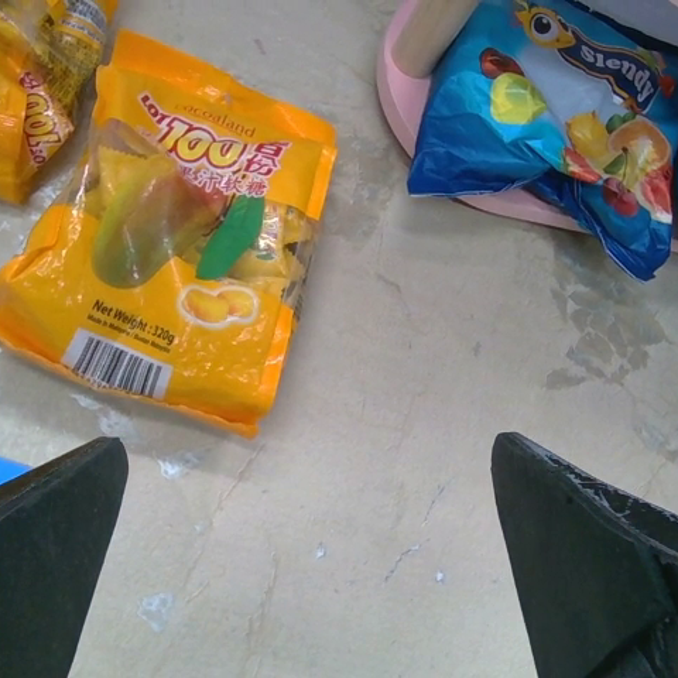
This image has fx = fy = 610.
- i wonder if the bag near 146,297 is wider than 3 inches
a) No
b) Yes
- b) Yes
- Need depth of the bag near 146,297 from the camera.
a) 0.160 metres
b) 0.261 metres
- b) 0.261 metres
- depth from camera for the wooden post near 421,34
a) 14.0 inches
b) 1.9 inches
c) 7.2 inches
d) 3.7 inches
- a) 14.0 inches
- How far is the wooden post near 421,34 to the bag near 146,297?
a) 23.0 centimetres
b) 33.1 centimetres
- a) 23.0 centimetres
